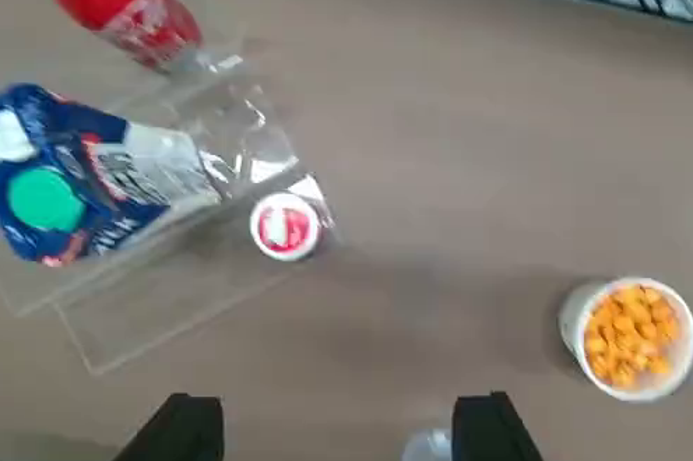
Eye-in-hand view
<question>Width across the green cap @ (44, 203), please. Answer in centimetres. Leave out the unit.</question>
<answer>3.8</answer>
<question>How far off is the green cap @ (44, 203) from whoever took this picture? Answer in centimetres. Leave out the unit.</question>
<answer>28.1</answer>
